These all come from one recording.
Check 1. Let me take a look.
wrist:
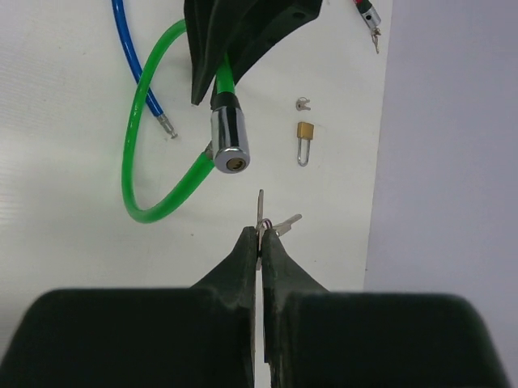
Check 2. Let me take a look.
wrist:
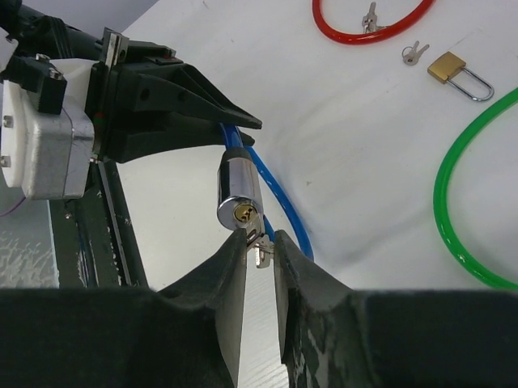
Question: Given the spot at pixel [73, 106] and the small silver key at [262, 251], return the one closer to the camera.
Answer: the spot at pixel [73, 106]

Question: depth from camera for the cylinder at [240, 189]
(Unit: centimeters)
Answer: approximately 17.0 cm

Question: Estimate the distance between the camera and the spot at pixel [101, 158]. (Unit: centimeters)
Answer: approximately 20.1 cm

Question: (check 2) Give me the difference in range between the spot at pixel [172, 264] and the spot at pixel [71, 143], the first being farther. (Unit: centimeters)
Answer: approximately 30.2 cm

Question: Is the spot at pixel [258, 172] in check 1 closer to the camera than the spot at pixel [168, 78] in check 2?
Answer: nope

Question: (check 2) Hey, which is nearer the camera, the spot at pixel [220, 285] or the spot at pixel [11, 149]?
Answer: the spot at pixel [220, 285]

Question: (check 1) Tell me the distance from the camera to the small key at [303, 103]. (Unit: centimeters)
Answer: approximately 54.3 cm

